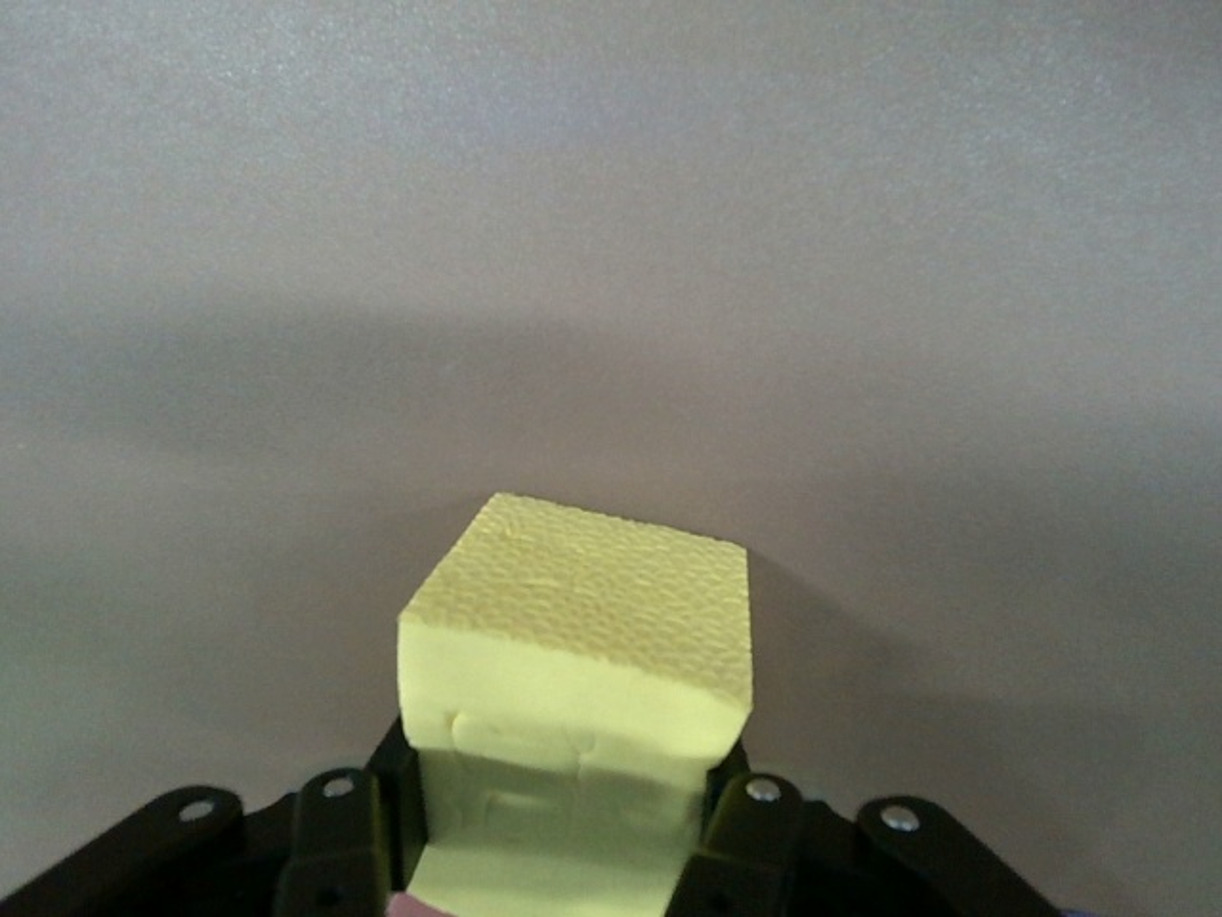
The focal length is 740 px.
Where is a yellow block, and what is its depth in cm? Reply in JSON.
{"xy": [575, 644], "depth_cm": 12.0}
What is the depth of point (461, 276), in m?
0.160
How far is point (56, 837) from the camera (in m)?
0.218
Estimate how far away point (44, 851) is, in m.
0.219
